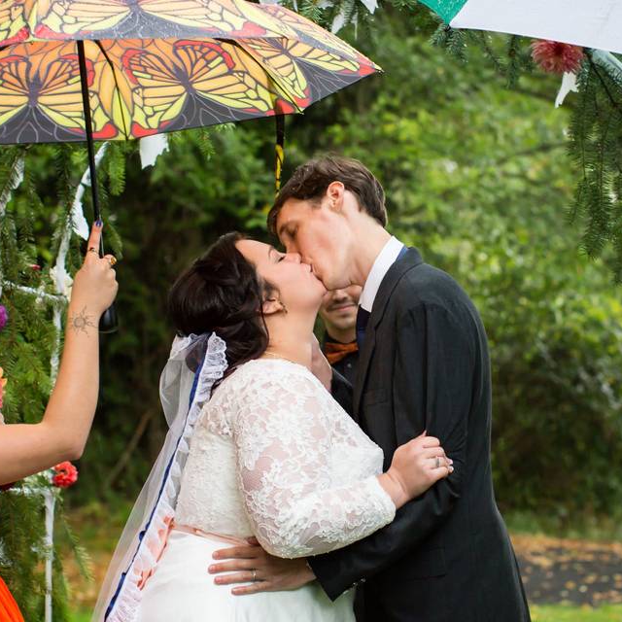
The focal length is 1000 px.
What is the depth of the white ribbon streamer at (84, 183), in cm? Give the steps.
Opposite edges: (104, 143), (82, 239)
True size ≈ 35.7 cm
Apparent size = √((104 − 82)² + (239 − 143)²) = 98 px
Distance from the camera = focal length × true size ÷ apparent size = 1000 × 35.7 ÷ 98 = 364.3 cm
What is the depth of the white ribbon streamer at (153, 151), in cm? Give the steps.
Opposite edges: (153, 135), (153, 165)
True size ≈ 11.0 cm
Apparent size = 165 − 135 = 30 px
Distance from the camera = focal length × true size ÷ apparent size = 1000 × 11.0 ÷ 30 = 366.7 cm
